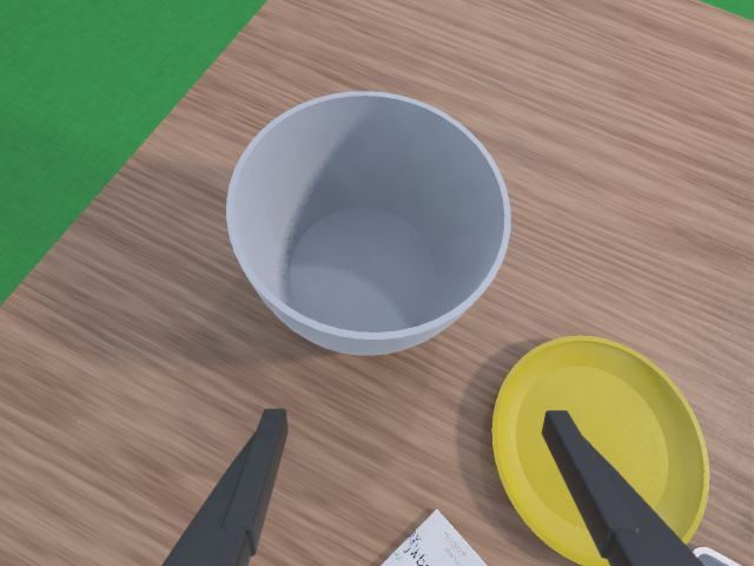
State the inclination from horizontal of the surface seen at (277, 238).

roughly 72°

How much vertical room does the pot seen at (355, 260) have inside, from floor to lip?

roughly 0.102 m

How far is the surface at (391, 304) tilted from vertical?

roughly 90°

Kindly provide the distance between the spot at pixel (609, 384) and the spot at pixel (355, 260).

roughly 0.212 m

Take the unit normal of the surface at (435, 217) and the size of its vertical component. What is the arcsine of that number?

roughly 19°

